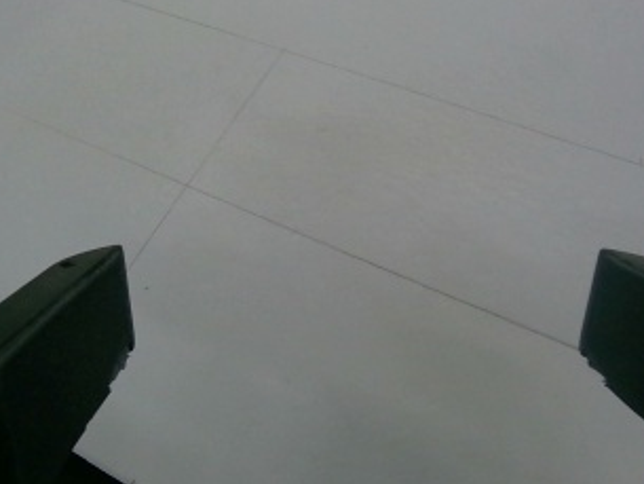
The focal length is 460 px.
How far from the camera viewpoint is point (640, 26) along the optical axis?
9.47 inches

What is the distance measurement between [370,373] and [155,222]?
0.109m

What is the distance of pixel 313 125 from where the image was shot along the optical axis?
216 mm

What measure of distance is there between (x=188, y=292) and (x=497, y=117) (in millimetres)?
160

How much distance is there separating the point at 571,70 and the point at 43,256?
260mm

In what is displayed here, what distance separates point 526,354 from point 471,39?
0.163 meters

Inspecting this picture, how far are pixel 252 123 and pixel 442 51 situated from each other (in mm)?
105

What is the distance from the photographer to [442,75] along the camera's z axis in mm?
229

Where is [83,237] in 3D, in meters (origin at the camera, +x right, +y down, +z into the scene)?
(-0.102, -0.002, 0.194)

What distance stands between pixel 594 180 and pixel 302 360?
14.6 cm

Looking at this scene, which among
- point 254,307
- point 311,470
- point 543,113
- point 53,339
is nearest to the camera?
point 53,339

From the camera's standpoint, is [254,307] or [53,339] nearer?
[53,339]

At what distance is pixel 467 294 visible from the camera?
17.9cm

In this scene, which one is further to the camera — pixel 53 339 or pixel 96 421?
pixel 96 421

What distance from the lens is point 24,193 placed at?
0.204 metres

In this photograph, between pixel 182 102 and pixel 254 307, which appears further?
pixel 182 102

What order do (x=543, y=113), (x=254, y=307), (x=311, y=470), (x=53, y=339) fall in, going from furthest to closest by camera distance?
(x=543, y=113), (x=254, y=307), (x=311, y=470), (x=53, y=339)

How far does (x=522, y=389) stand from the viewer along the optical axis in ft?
0.535

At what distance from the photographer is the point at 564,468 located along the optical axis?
15.2cm

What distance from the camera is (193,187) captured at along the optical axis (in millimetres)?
203

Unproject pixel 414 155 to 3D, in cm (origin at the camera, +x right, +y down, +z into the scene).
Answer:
(4.2, -3.9, 20.8)

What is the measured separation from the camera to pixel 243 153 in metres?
0.211

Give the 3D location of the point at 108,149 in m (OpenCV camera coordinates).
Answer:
(-0.101, -0.044, 0.214)
